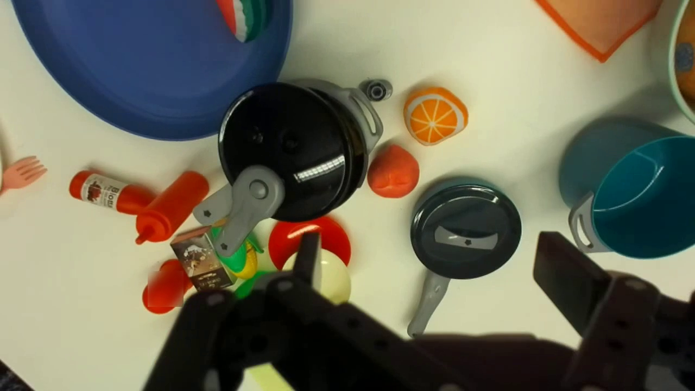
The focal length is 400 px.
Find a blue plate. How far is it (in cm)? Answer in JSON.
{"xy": [146, 59], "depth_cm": 39.2}
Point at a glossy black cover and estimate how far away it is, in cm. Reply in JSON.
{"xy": [288, 144], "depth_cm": 31.8}
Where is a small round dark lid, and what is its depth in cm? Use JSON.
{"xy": [468, 216], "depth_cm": 41.0}
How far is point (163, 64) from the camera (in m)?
0.394
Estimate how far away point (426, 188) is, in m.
0.434
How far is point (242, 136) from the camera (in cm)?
32.4
